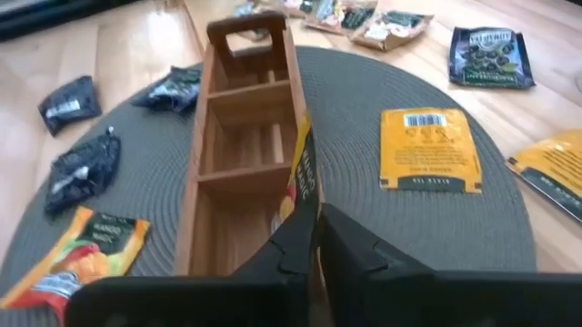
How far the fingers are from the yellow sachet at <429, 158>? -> 13.8 cm from the fingertips.
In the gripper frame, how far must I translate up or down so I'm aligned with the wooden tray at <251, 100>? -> Move 2.4 cm up.
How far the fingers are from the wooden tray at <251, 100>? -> 13.6 cm from the fingertips.
